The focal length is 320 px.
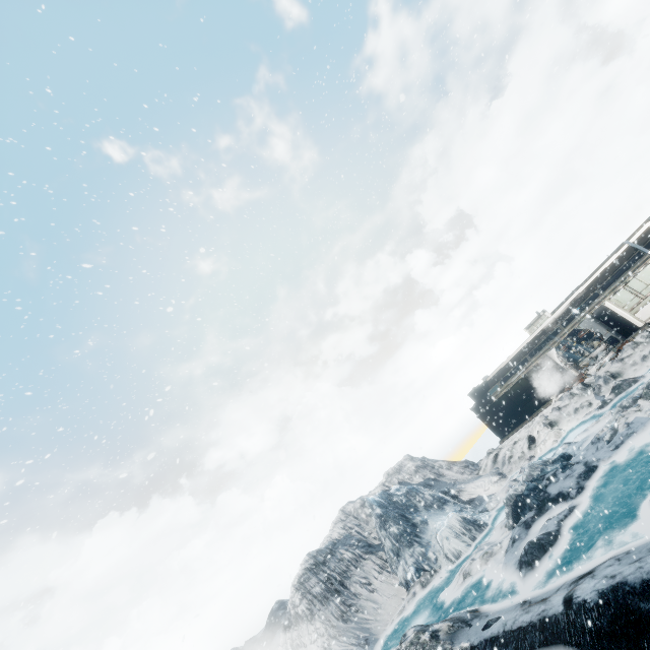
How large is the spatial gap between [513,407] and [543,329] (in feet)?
24.4

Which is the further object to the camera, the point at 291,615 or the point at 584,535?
the point at 291,615

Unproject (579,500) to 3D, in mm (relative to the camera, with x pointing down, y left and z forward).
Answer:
(6772, -9834, 12562)

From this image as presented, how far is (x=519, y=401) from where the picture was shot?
1121 inches

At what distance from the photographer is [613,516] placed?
10617mm

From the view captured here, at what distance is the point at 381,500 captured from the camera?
1006 inches

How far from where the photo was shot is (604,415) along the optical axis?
17656 millimetres

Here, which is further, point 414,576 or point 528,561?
point 414,576

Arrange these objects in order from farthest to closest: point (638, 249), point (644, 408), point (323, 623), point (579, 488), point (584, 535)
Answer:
point (638, 249) → point (323, 623) → point (644, 408) → point (579, 488) → point (584, 535)

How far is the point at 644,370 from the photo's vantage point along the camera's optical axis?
18.9 metres

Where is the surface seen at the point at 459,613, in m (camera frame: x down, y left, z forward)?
(10.59, -4.93, 11.91)

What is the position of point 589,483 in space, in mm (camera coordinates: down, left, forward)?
(6362, -10589, 13008)

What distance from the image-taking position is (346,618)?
1866cm

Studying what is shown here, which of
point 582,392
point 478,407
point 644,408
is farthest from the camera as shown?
point 478,407

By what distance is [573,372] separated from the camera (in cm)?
2572

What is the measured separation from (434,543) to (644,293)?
72.1ft

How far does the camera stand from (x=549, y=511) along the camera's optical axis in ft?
44.6

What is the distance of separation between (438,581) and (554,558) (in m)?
8.57

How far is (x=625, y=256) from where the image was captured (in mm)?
24469

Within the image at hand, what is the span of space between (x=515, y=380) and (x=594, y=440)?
13.9 meters

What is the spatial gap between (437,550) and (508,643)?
38.2 feet

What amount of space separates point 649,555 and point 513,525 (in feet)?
28.0
